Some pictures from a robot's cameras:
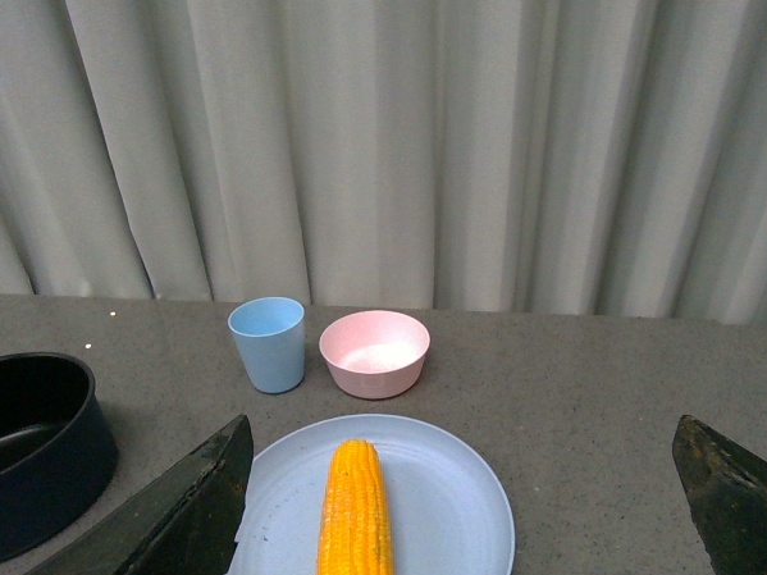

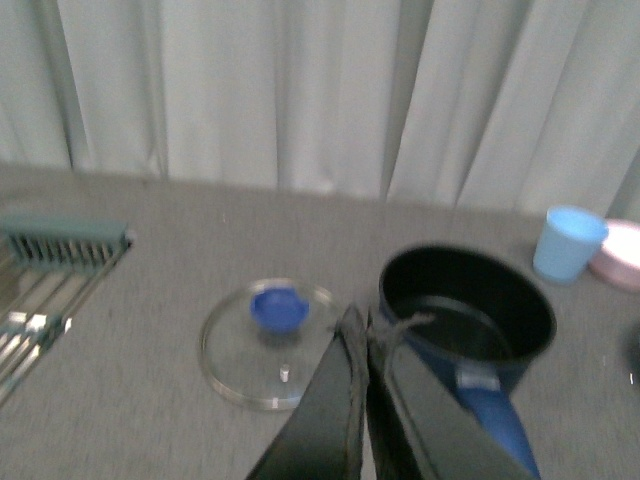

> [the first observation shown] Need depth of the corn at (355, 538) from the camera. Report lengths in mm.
about 339mm
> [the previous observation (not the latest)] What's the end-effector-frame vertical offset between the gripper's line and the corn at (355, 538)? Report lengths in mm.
down: 230mm
